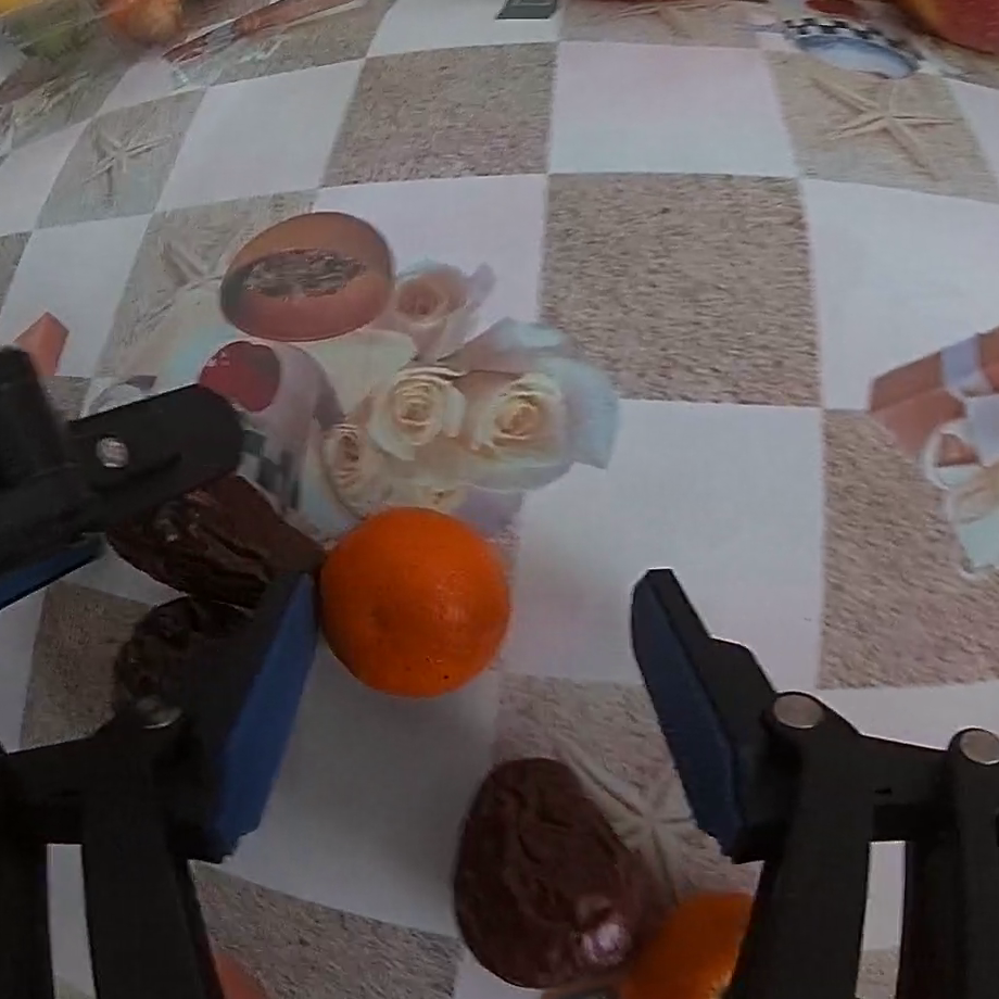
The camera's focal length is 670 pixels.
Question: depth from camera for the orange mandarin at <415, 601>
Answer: About 10.6 cm.

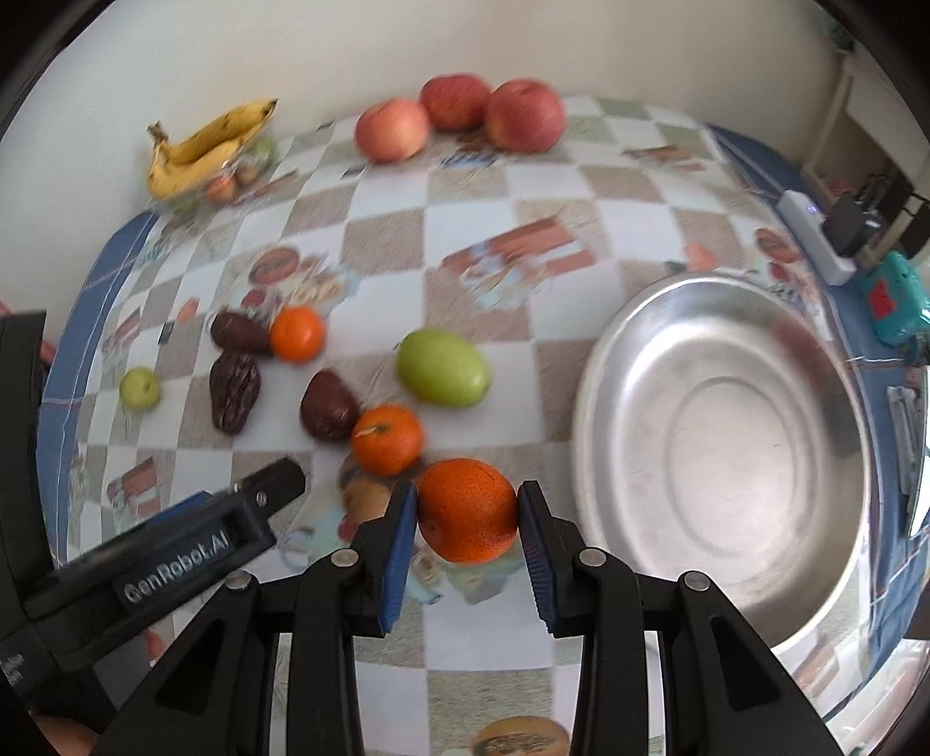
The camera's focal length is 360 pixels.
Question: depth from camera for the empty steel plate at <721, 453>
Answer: About 16.5 cm.

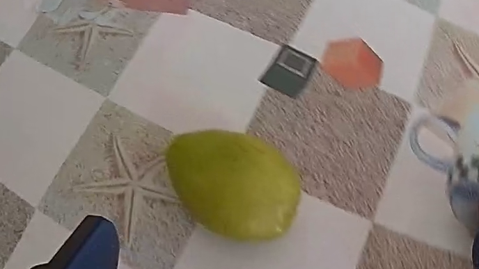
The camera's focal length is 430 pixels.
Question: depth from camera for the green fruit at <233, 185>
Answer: About 13.6 cm.

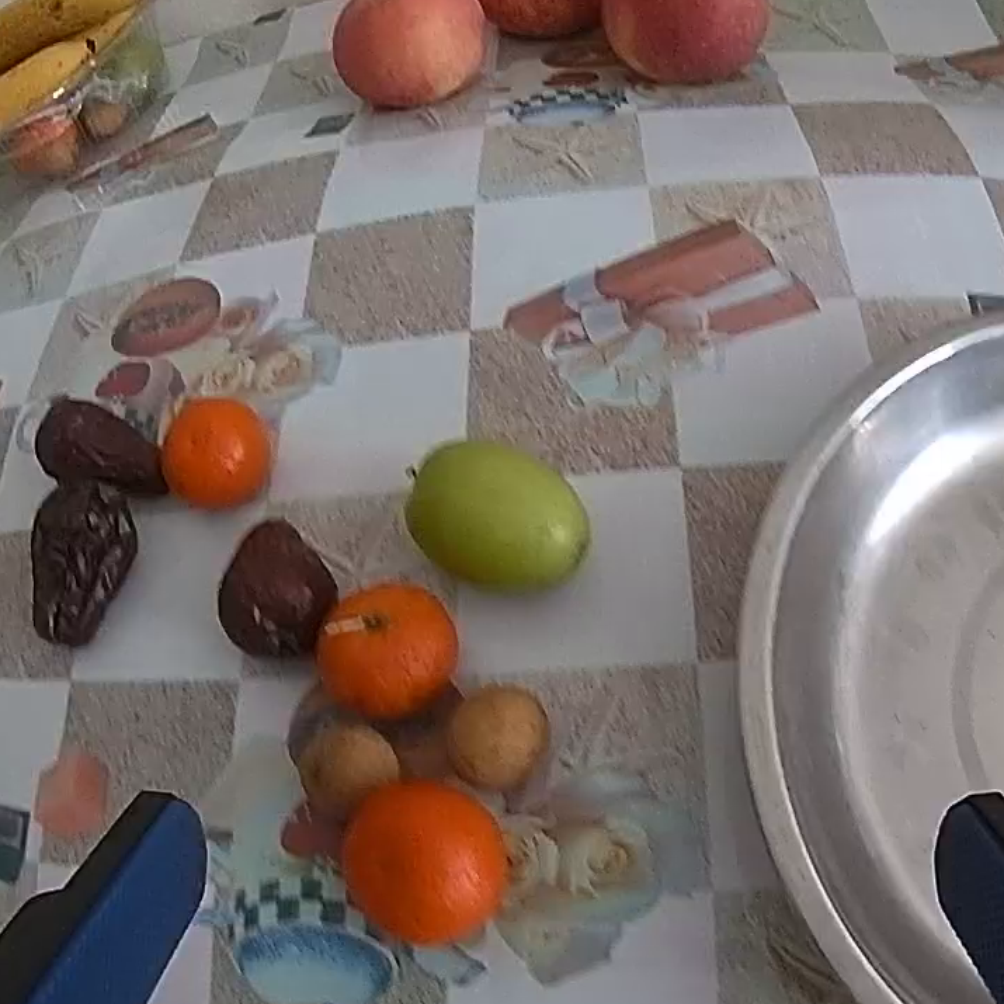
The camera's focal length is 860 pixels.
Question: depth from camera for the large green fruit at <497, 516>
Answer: About 20.9 cm.

